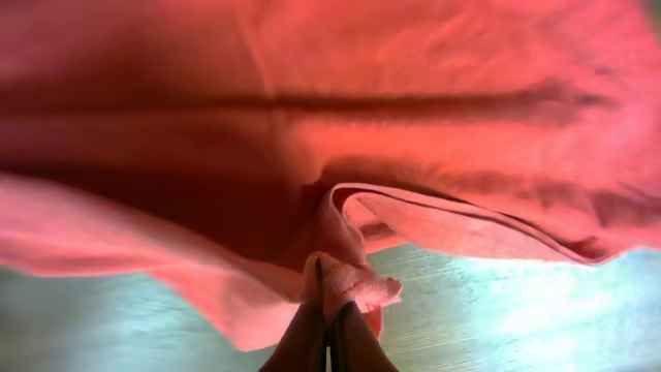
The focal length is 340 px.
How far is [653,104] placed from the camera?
176 millimetres

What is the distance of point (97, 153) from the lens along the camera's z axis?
19.5 cm

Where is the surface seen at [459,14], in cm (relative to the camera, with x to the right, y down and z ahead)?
(6.6, -8.5, 16.6)

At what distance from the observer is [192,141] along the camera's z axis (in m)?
0.191

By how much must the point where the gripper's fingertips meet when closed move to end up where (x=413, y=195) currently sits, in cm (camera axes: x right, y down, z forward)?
(4.6, -2.9, 8.4)

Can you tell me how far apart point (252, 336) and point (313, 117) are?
151 millimetres

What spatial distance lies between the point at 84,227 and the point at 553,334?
31.5 centimetres

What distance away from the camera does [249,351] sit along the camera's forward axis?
0.246m

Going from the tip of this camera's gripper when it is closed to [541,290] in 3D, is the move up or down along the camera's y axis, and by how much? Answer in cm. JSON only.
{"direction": "down", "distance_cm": 3.5}

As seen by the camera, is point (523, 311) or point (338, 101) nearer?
point (338, 101)

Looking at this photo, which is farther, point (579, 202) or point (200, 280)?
point (200, 280)

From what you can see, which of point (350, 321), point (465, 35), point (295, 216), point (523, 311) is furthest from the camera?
point (523, 311)

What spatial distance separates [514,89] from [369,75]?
0.077 m

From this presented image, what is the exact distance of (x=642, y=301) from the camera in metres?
0.220

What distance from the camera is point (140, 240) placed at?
19.9 centimetres

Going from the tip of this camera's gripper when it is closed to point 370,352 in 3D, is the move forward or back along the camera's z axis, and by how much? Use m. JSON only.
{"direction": "back", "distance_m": 0.035}

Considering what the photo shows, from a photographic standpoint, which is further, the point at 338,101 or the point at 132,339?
the point at 132,339

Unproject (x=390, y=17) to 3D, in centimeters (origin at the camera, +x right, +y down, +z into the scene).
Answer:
(3.2, -8.4, 16.7)

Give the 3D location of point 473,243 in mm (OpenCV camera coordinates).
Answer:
(83, 33, 190)

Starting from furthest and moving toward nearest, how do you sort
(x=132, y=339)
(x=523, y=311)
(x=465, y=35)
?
(x=132, y=339) > (x=523, y=311) > (x=465, y=35)

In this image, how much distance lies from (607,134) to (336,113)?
0.146m

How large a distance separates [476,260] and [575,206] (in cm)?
6.4

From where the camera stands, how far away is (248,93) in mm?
182

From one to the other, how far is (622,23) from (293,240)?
0.204 meters

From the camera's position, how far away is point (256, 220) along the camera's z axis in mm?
202

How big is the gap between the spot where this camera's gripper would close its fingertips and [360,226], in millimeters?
111

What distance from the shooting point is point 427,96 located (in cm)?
17.9
